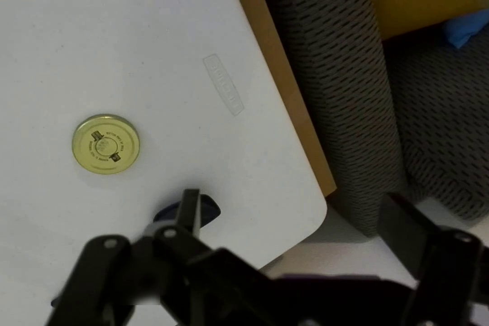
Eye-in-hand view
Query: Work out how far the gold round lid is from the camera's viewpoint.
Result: 34.5 centimetres, roughly.
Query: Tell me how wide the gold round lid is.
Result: My estimate is 6.6 centimetres.
